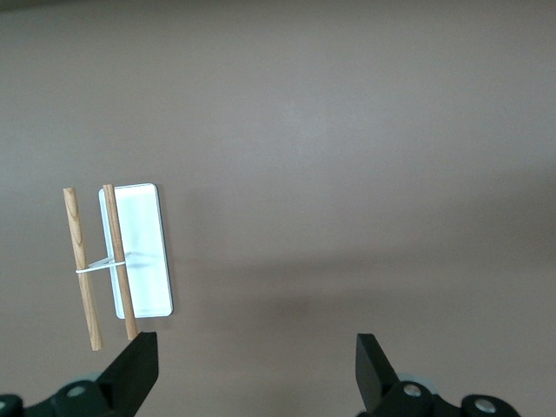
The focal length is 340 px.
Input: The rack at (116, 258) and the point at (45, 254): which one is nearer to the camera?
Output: That's the rack at (116, 258).
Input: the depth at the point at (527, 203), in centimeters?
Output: 53.2 cm from the camera.
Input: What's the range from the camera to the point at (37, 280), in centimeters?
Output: Estimated at 62.8 cm.
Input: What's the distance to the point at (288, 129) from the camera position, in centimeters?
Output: Estimated at 55.8 cm.
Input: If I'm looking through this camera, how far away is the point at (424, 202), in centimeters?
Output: The camera is 54.8 cm from the point at (424, 202).
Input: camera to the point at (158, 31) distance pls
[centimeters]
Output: Roughly 56.4 cm.
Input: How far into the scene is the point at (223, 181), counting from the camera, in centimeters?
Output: Somewhere near 57.7 cm.
